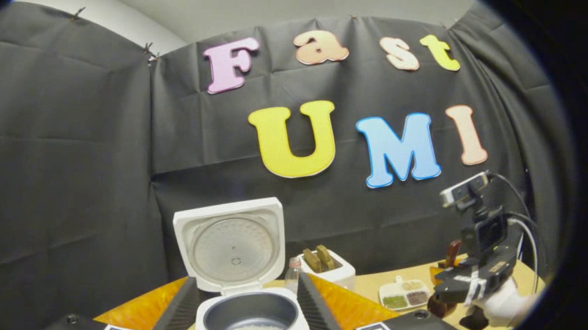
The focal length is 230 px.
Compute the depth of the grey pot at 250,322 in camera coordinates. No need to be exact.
0.47 m
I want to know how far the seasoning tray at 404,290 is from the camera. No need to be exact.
0.55 m
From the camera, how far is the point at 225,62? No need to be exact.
1.02 m
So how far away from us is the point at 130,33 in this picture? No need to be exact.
1.52 m
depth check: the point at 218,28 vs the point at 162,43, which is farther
the point at 218,28
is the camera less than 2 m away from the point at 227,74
yes
